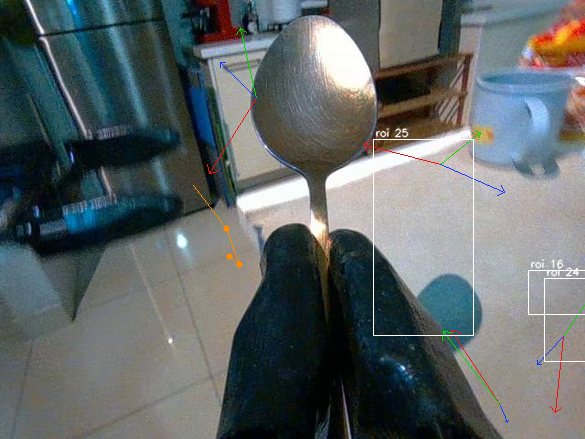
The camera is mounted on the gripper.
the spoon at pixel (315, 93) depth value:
11.9 cm
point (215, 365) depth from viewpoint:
104.9 cm
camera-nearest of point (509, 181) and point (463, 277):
point (463, 277)
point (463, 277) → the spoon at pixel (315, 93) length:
17.2 cm
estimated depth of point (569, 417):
15.4 cm
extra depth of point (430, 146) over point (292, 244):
35.1 cm
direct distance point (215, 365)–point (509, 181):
94.2 cm
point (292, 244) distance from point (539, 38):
45.9 cm
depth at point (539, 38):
39.9 cm
